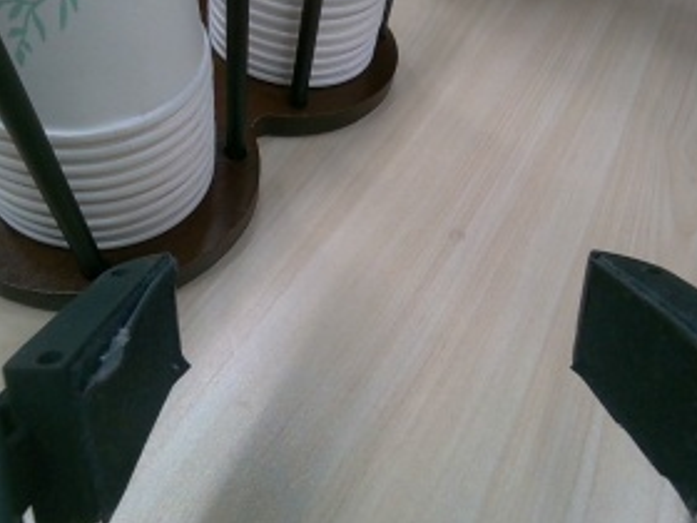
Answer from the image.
far object point (285,399) vs point (304,18): point (304,18)
point (650,128) behind point (28,250) (depth) (inches): 4.4
depth at point (28,185) (inches): 5.5
farther item, point (327,519) vs point (282,58): point (282,58)
3D dist point (28,185) to point (28,250) (inches): 1.1
